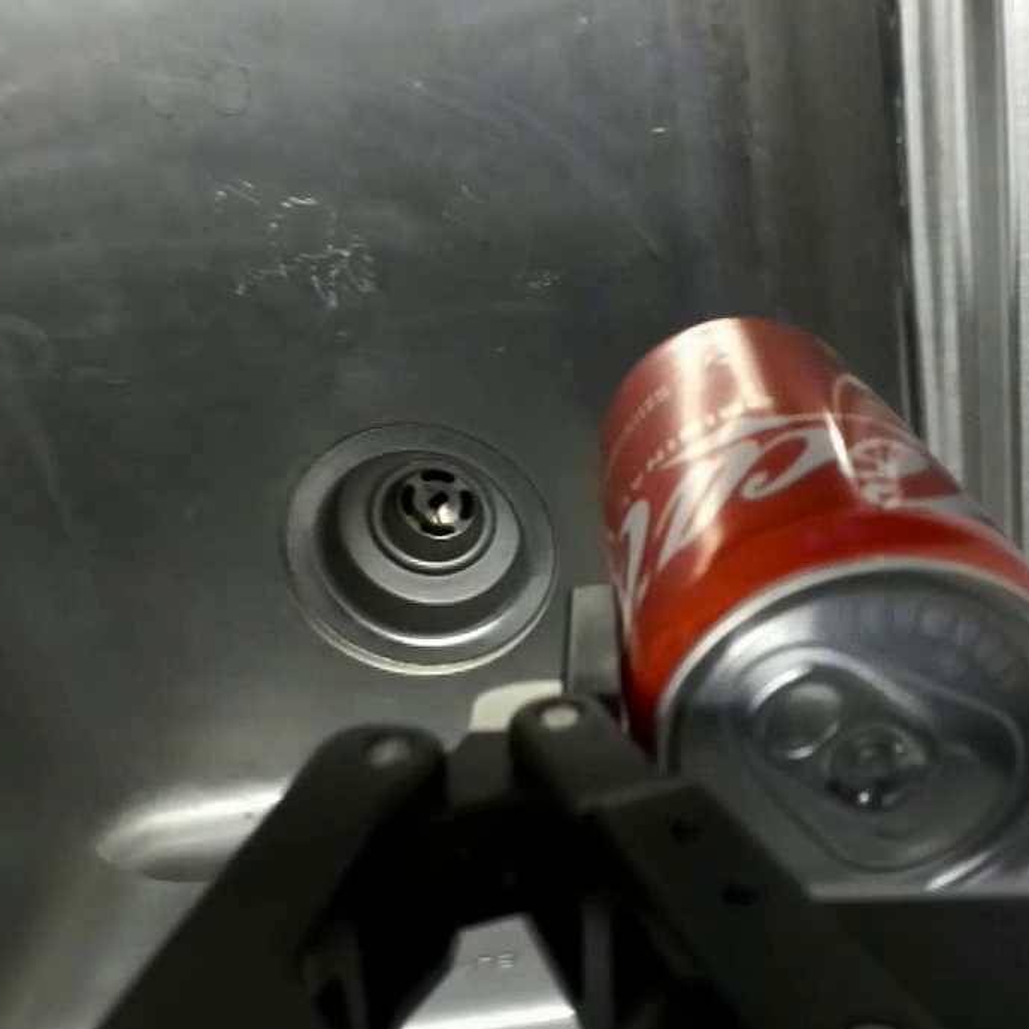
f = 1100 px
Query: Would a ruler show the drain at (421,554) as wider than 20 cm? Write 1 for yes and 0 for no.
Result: 0
